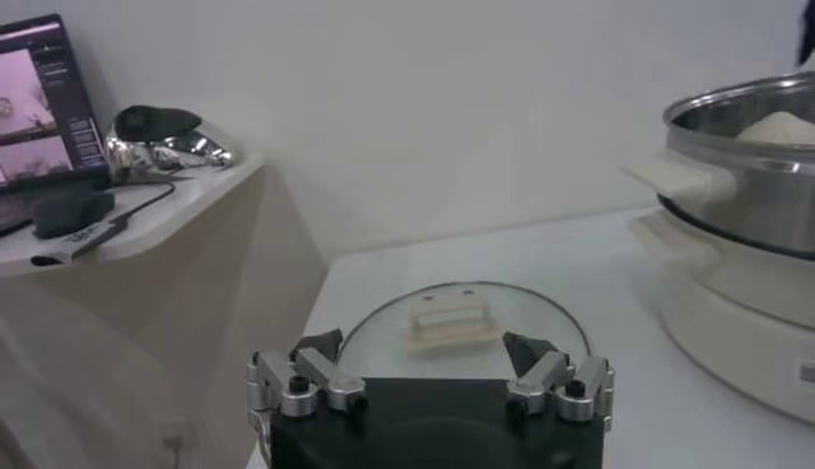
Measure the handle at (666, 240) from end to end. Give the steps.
Actual size ≈ 7.8 cm
Edge pixels: (633, 220), (709, 268)
Size in pixels = √((709 - 633)² + (268 - 220)²) = 90 px
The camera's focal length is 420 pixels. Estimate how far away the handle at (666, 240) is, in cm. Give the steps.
Distance = focal length · actual size / size in pixels = 420 · 7.8 / 90 = 36.4 cm
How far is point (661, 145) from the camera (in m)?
0.658
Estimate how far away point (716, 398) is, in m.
0.356
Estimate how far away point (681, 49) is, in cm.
59.9
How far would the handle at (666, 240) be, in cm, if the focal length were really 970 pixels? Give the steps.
Distance = focal length · actual size / size in pixels = 970 · 7.8 / 90 = 84.1 cm
